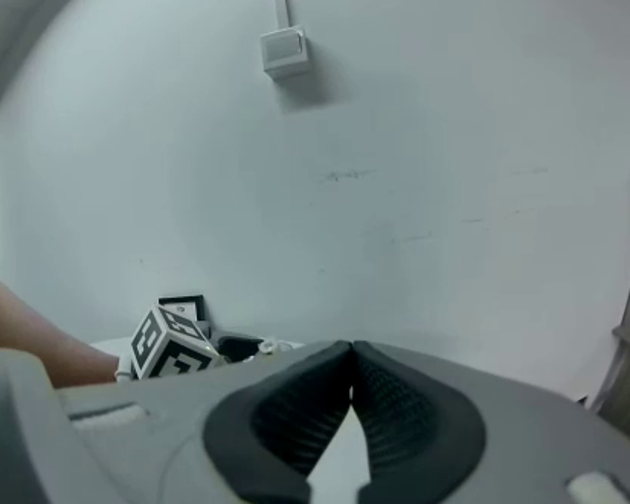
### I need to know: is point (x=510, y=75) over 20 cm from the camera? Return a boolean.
True

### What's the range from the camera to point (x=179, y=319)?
That's 26.8 cm.

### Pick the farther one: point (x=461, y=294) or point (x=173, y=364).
My answer is point (x=461, y=294).

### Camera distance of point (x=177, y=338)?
Looks like 22.2 cm.

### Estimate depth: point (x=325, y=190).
Somewhere near 44.9 cm.

